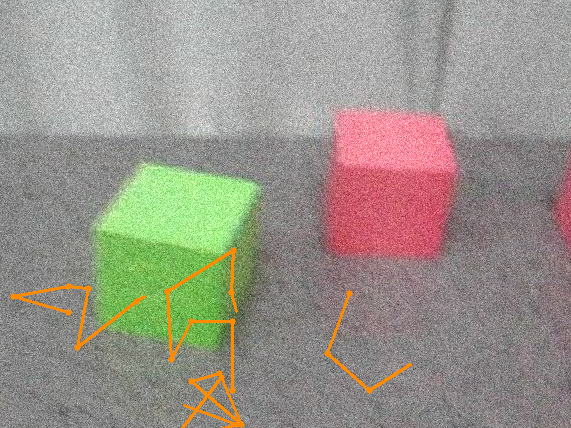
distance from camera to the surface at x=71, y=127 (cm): 64
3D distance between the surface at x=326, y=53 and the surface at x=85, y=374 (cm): 27
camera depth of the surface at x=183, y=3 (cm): 60
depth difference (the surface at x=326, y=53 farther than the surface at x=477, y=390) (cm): 17
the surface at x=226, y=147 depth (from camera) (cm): 63
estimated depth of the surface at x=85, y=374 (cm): 45
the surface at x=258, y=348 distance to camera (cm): 47
